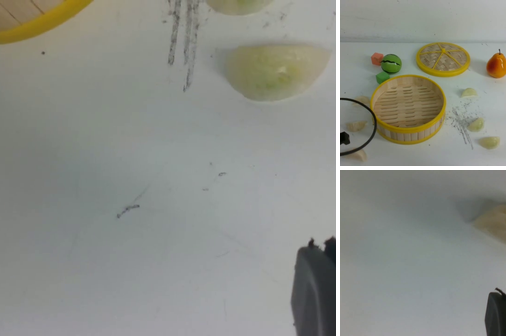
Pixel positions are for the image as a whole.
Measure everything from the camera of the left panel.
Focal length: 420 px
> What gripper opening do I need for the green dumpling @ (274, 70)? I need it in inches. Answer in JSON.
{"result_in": 1.2}
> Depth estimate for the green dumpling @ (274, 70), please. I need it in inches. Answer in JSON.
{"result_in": 9.0}
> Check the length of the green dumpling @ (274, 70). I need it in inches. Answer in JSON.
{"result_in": 2.1}
